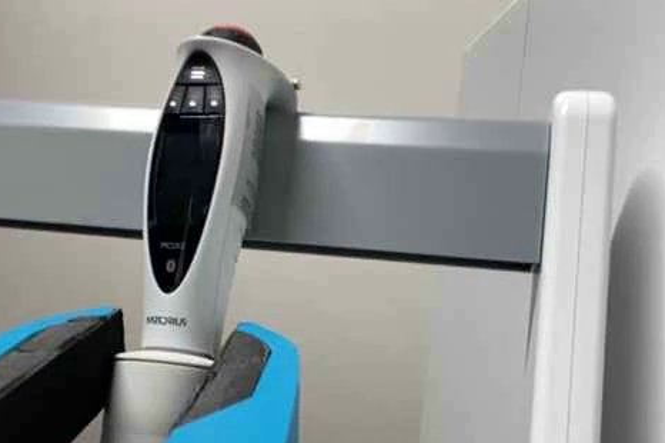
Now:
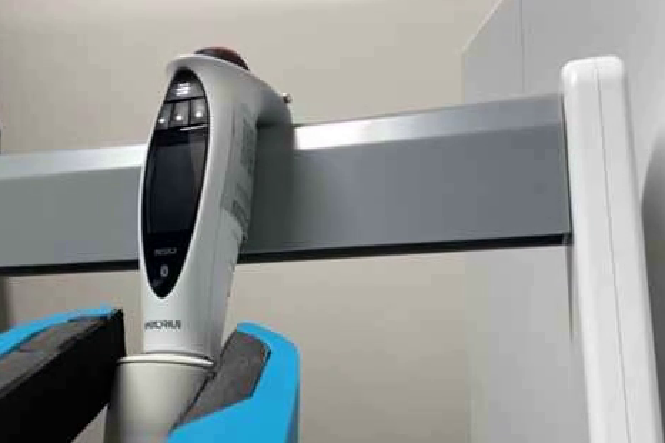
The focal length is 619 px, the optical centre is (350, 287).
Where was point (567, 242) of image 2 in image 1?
[534, 270]
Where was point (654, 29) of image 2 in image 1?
[651, 69]
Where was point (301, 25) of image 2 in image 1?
out of view
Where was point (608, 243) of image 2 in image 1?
[574, 280]
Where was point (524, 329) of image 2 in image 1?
[485, 340]
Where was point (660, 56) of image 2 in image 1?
[653, 97]
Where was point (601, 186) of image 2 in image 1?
[575, 222]
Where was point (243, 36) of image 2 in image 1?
out of view
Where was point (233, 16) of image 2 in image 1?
out of view
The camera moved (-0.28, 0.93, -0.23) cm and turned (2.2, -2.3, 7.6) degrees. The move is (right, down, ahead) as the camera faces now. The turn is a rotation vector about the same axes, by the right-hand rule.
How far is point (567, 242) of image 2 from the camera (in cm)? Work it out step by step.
In image 1: (534, 270)
Lens distortion: small
With the camera's turn undone = (534, 270) rotated by (-2.2, 2.3, -7.6) degrees = (559, 268)
Parallax in y = 268 - 242 = 26 px
Pixels from centre = 268 - 287 = -19 px
Depth = (focal length * move down - pixels from centre * move ahead) / parallax = (619 * 0.93 - (-19) * (-0.23)) / 26 = (575.67 - 4.37) / 26 = 571.3 / 26 = 22.0 cm
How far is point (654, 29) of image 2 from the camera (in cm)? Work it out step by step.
In image 1: (651, 69)
Lens distortion: small
With the camera's turn undone = (651, 69) rotated by (-2.2, 2.3, -7.6) degrees = (647, 52)
Parallax in y = 52 - 29 = 23 px
Pixels from centre = 52 - 287 = -235 px
Depth = (focal length * move down - pixels from centre * move ahead) / parallax = (619 * 0.93 - (-235) * (-0.23)) / 23 = (575.67 - 54.05) / 23 = 521.62 / 23 = 22.7 cm
